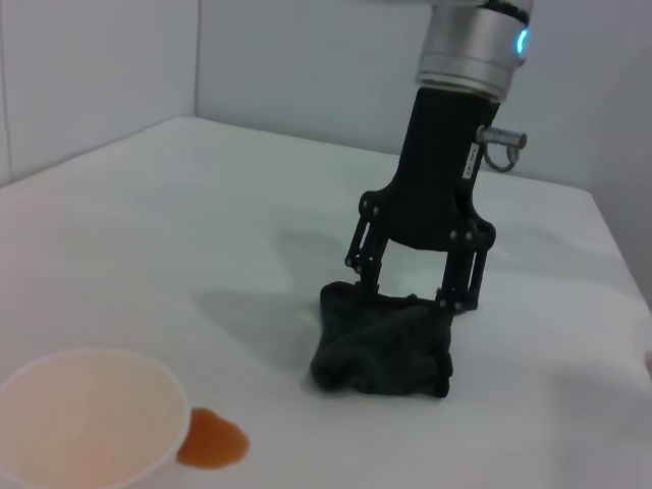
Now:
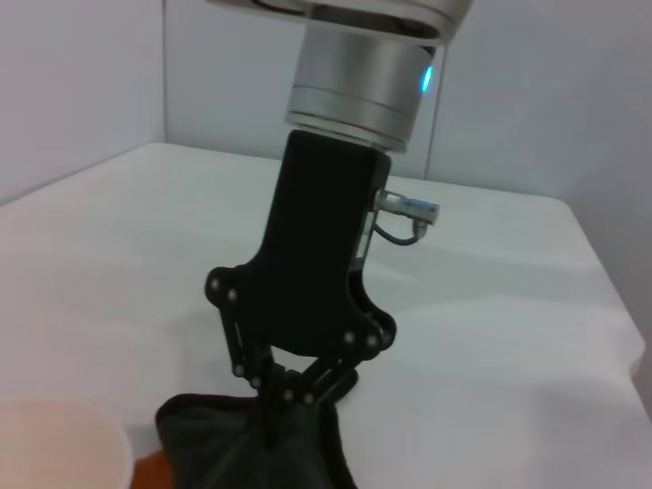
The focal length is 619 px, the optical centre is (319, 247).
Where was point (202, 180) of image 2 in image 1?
[231, 156]
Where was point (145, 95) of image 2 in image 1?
[177, 70]
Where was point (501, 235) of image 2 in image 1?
[523, 221]
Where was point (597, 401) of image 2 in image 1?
[611, 384]
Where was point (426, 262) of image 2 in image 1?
hidden
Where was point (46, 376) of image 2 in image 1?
[91, 337]
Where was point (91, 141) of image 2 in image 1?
[125, 114]
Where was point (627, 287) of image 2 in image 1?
[644, 277]
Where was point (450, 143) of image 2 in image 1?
hidden
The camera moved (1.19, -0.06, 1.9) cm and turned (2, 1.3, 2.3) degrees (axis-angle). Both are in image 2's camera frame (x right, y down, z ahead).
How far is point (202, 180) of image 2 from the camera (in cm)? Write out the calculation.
Same point in image 1: (231, 156)
Lens distortion: small
Corrected for the turn = (231, 156) rotated by (-2, -1.3, -2.3) degrees = (214, 182)
Shift in x = 214 - 202 = 12 px
Pixels from centre = 214 - 319 = -105 px
Depth = (focal length * move right - pixels from centre * move ahead) / shift = (619 * 1.19 - (-105) * 1.9) / 12 = (736.61 - (-199.5)) / 12 = 936.11 / 12 = 78.0 cm
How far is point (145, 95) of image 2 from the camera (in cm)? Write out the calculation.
Same point in image 1: (177, 70)
Lens distortion: small
Corrected for the turn = (177, 70) rotated by (-2, -1.3, -2.3) degrees = (157, 98)
Shift in x = 157 - 145 = 12 px
Pixels from centre = 157 - 319 = -162 px
Depth = (focal length * move right - pixels from centre * move ahead) / shift = (619 * 1.19 - (-162) * 1.9) / 12 = (736.61 - (-307.8)) / 12 = 1044.41 / 12 = 87.0 cm
